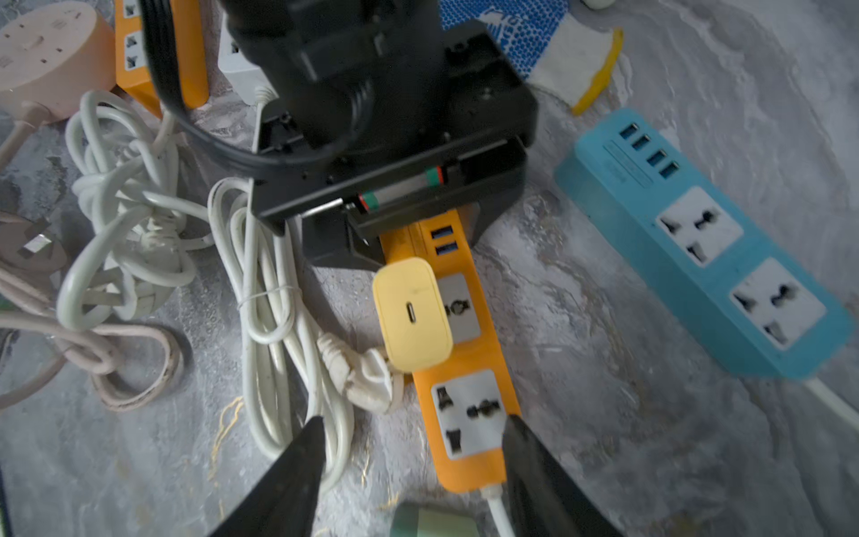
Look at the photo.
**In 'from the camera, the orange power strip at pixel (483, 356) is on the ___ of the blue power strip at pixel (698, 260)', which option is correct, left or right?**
left

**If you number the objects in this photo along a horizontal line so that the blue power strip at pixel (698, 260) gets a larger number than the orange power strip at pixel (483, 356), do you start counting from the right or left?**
left

